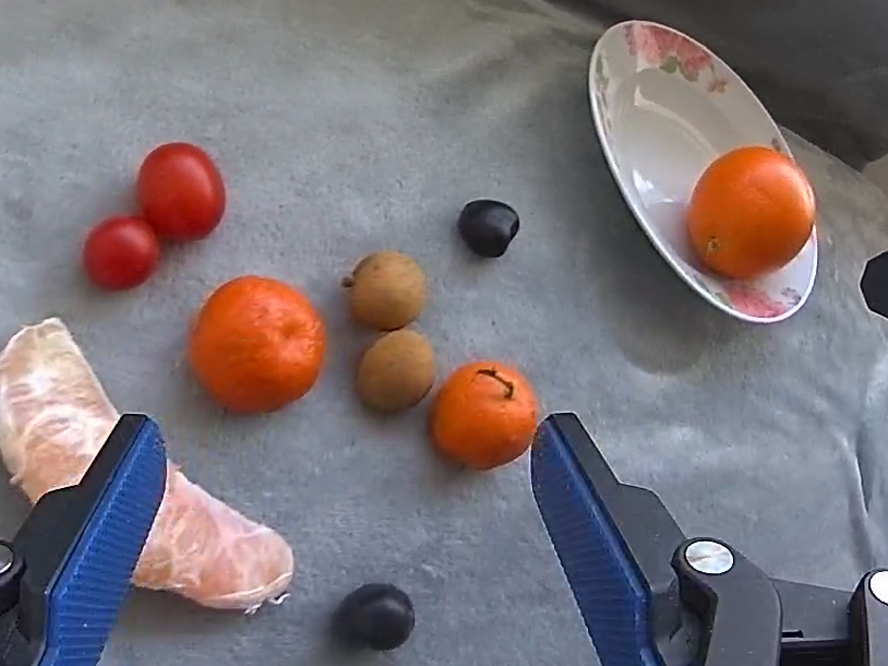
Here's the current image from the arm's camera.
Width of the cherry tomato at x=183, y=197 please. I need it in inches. Maybe 1.1 in.
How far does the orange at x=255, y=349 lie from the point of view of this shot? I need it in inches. The orange at x=255, y=349 sits about 7.3 in away.
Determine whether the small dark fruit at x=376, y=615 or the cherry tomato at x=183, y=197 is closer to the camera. The small dark fruit is nearer the lens.
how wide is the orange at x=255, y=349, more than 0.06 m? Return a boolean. false
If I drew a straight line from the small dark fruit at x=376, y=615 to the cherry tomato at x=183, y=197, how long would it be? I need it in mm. Looks like 140 mm.
